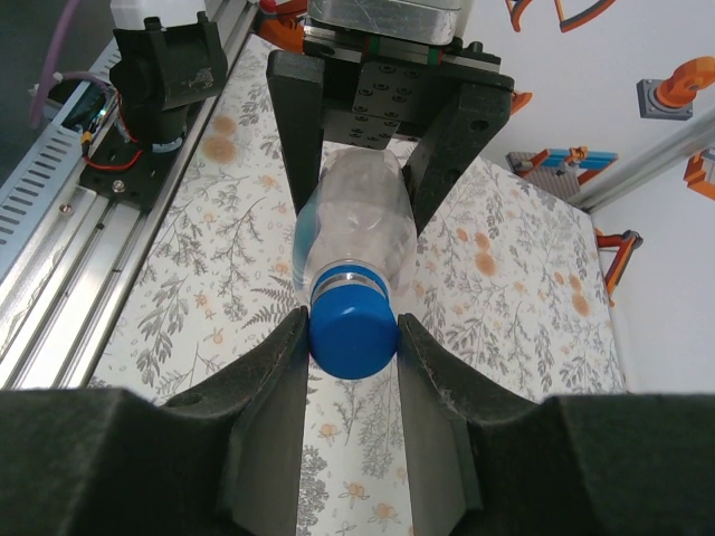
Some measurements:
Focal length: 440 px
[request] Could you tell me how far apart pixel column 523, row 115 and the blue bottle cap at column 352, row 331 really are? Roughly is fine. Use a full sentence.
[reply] The 3D distance between pixel column 523, row 115 and the blue bottle cap at column 352, row 331 comes to 0.77 m.
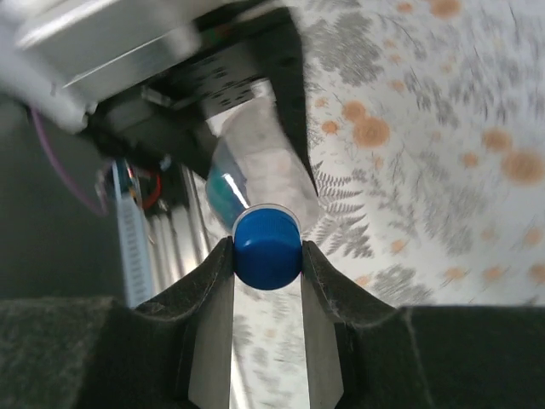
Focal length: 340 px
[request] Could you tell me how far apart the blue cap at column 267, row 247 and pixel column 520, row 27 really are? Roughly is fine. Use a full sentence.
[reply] The 3D distance between the blue cap at column 267, row 247 and pixel column 520, row 27 comes to 0.50 m.
